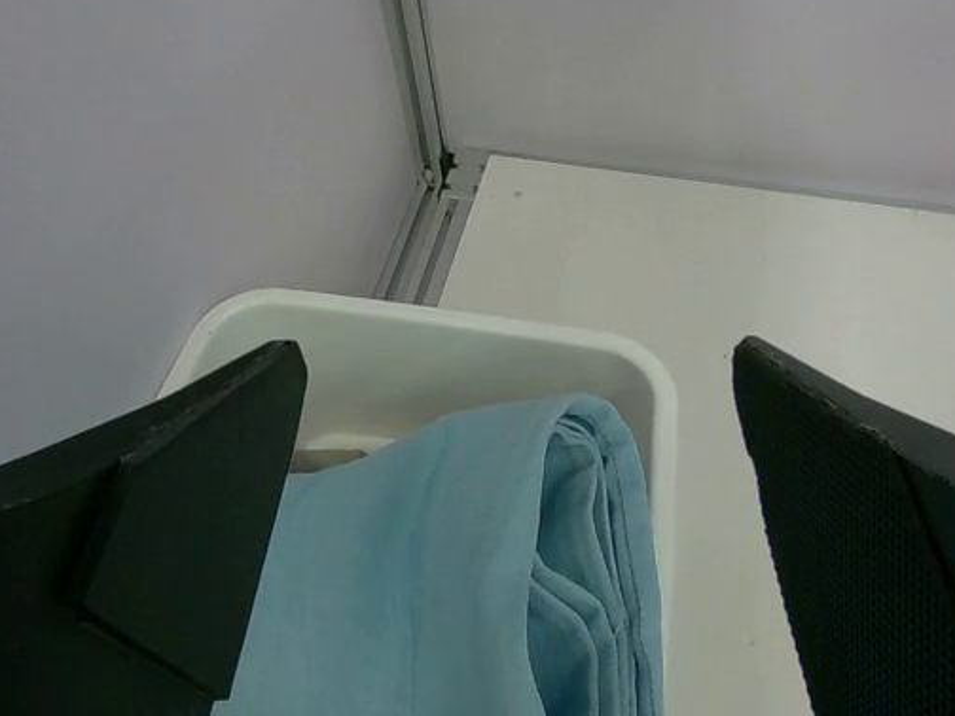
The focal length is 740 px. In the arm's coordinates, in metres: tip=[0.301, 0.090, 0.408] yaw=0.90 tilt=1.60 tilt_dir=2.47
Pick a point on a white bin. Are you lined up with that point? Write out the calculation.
White bin: at (393, 366)
Where the gripper would land, going straight down: (540, 647)
Gap right in the picture ≈ -0.091 m
Gap up in the picture ≈ 0.174 m
Picture right, in the arm's axes = (cos(yaw), sin(yaw)) = (cos(0.90), sin(0.90)) = (0.622, 0.783)
Picture up, in the arm's axes = (-sin(yaw), cos(yaw)) = (-0.783, 0.622)
Move = gap right · picture right + gap up · picture up = -0.091 · (0.622, 0.783) + 0.174 · (-0.783, 0.622) = (-0.193, 0.037) m
Target = tip + move = (0.301, 0.090) + (-0.193, 0.037) = (0.108, 0.127) m
Distance to move = √((-0.193)² + 0.037²) = 0.197 m
Lined up (within 0.02 m)? 0.197 ≥ 0.02, so no
